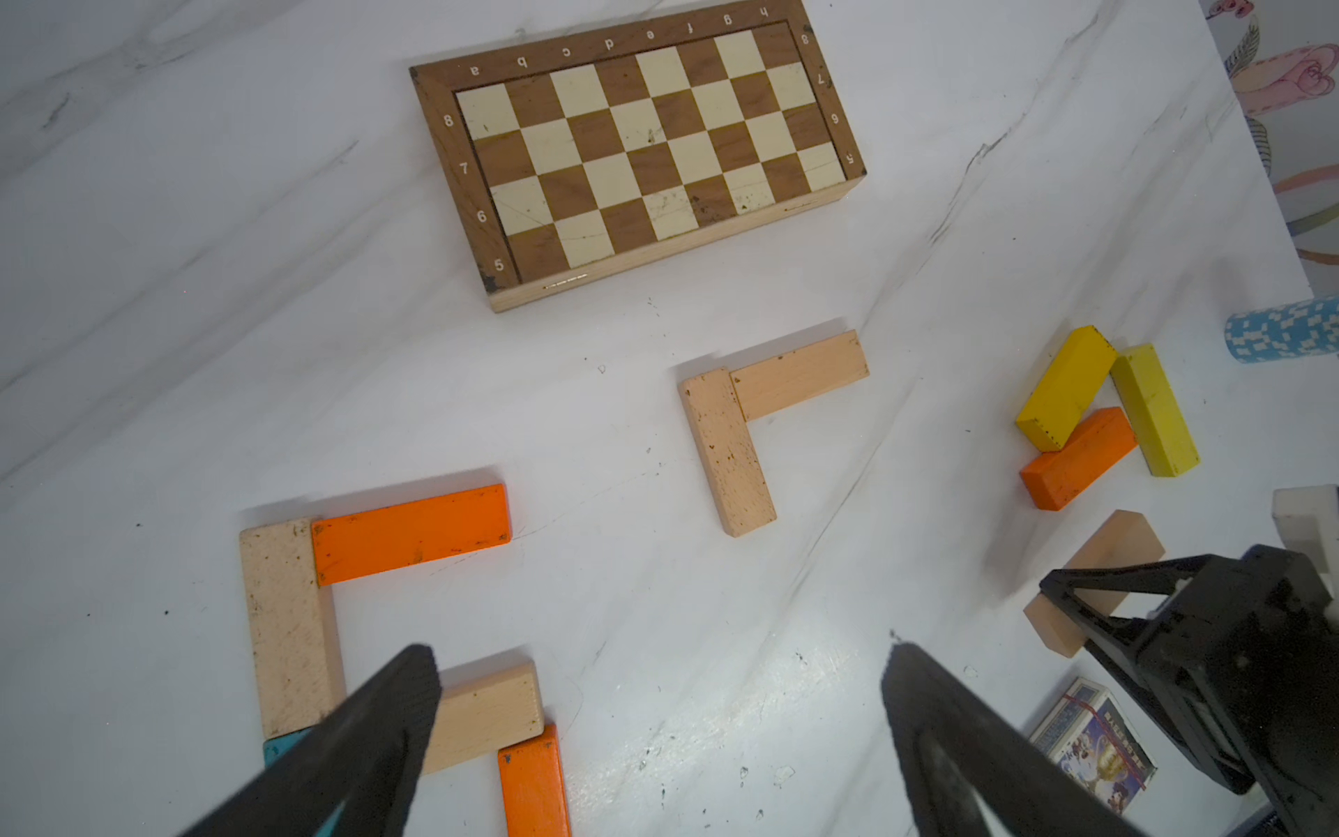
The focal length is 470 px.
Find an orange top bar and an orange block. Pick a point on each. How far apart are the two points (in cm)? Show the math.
Orange top bar: pixel (527, 762), depth ~ 23.2 cm
Orange block: pixel (388, 538), depth ~ 23.1 cm
Offset in the image plane ~ 12.5 cm
Depth offset = 23.2 - 23.1 = 0.1 cm
Total distance = sqrt(offset in the image plane**2 + depth offset**2) = sqrt(12.5**2 + 0.1**2) = 12.5 cm
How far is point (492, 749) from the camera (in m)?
0.230
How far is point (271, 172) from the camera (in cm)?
25.2
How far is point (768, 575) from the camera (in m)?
0.281
